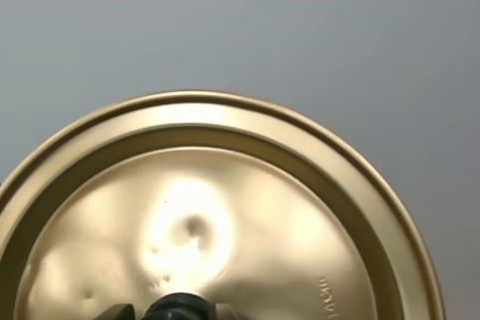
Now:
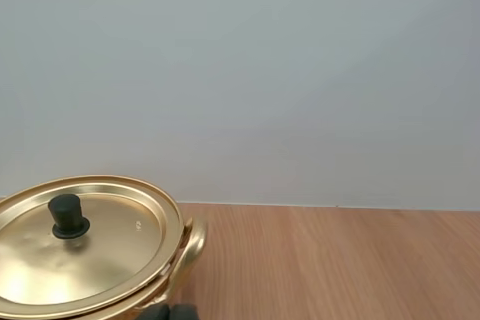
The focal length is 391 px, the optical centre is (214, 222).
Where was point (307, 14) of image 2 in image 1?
[453, 215]
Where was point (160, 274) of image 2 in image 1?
out of view
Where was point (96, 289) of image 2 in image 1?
out of view
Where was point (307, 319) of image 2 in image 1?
out of view
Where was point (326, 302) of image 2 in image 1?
out of view
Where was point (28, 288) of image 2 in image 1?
out of view
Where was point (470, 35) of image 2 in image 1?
out of view
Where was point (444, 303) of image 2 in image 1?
out of view
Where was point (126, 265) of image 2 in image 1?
out of view
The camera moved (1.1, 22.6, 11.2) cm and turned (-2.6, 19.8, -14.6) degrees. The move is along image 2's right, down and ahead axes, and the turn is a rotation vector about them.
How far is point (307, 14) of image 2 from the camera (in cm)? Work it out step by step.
In image 1: (453, 215)
Lens distortion: small
Corrected for the turn = (453, 215) rotated by (2.6, -19.8, 14.6) degrees = (293, 236)
Parallax in y = 236 − 14 = 222 px
Pixels from centre = 236 − 222 = 14 px
Depth = (focal length × move down − pixels from centre × move ahead) / parallax = (391 × 22.6 − 14 × 11.2) / 222 = (8836.6 − 156.8) / 222 = 8679.8 / 222 = 39.1 cm
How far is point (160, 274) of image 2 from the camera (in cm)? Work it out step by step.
In image 1: out of view, so can't triangulate
Depth by eye ≈ 25.6 cm
